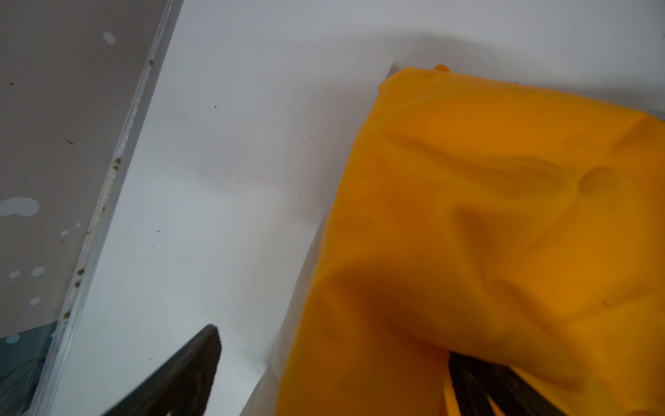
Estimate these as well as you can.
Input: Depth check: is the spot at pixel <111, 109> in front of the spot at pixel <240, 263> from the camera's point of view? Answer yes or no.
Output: No.
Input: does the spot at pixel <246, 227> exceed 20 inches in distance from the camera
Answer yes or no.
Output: No.
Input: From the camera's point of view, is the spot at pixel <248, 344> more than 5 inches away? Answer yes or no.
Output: Yes.
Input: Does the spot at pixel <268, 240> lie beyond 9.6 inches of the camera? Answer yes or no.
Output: No.
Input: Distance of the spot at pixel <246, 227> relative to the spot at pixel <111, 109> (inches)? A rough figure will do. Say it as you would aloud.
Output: Eight inches.
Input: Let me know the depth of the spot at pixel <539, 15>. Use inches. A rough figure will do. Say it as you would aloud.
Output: Seven inches.
